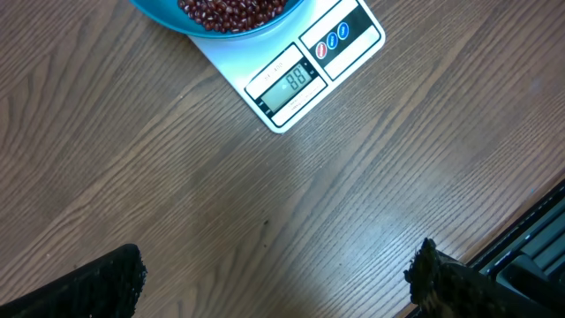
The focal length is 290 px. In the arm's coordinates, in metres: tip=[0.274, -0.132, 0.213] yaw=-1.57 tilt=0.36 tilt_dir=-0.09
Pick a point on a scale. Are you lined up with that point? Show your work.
Scale: at (287, 63)
Spot straight below the gripper: (275, 170)
Gap right in the image ~ 0.011 m
Gap up in the image ~ 0.110 m
Image right, in the arm's axes = (cos(yaw), sin(yaw)) = (cos(-1.57), sin(-1.57)) = (0.001, -1.000)
Image up, in the arm's axes = (-sin(yaw), cos(yaw)) = (1.000, 0.001)
Move = gap right * image right + gap up * image up = 0.011 * (0.001, -1.000) + 0.110 * (1.000, 0.001) = (0.110, -0.011) m
Goal = tip + move = (0.274, -0.132) + (0.110, -0.011) = (0.384, -0.143) m
Length of the move = sqrt(0.110**2 + (-0.011)**2) = 0.111 m
Lined up (within 0.02 m)? 0.111 >= 0.02, so no
